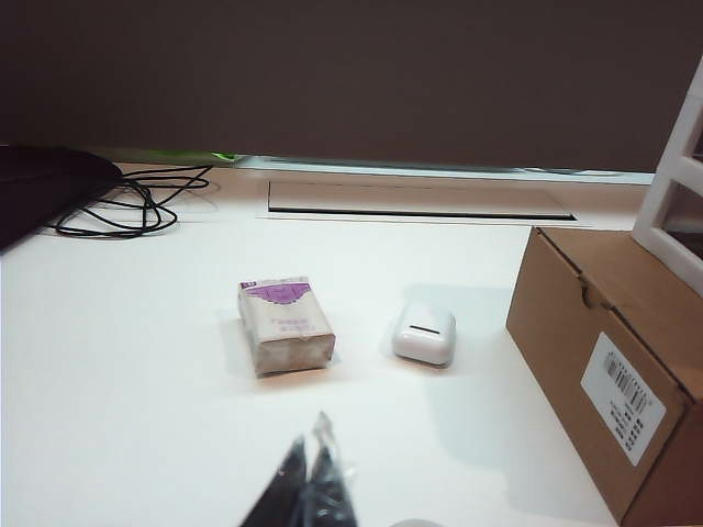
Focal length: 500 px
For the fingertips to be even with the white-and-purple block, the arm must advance 0.201 m.
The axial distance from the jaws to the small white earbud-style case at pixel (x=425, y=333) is 0.211 m.
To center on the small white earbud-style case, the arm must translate right.
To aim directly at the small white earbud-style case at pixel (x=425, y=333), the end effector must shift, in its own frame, down.
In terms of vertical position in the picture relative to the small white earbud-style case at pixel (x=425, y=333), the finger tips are further down.
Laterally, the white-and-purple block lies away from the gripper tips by 0.043 m left.
